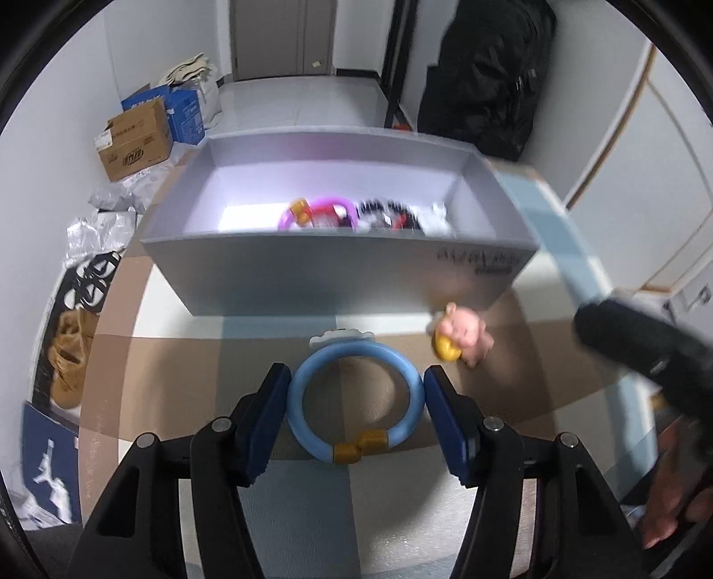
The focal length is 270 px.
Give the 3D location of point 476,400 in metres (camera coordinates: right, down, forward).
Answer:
(0.065, 0.052, 0.131)

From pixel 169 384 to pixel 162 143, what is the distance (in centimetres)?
97.4

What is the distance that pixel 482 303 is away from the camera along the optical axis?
151 millimetres

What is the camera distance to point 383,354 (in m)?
0.119

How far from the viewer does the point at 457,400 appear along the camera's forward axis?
0.284 feet

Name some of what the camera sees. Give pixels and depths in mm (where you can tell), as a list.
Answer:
- cardboard box (134, 145)
- blue bangle (355, 397)
- checked tabletop (178, 365): 123 mm
- purple ring (319, 214)
- open grey box (339, 272): 116 mm

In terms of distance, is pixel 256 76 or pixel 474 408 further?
pixel 256 76

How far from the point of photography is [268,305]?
5.32 inches

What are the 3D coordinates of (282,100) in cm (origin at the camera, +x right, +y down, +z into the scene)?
(-44.7, -124.0, 129.4)

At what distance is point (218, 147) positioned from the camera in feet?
0.460

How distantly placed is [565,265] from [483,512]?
23.6cm

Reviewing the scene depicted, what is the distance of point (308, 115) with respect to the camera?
117.6 cm

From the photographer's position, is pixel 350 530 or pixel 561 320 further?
pixel 561 320

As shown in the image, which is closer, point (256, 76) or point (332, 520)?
point (332, 520)

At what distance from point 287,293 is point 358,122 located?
137.0 cm

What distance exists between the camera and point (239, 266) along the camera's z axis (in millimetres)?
107

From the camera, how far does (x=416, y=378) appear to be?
0.378 feet

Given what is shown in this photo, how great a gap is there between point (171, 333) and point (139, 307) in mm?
35
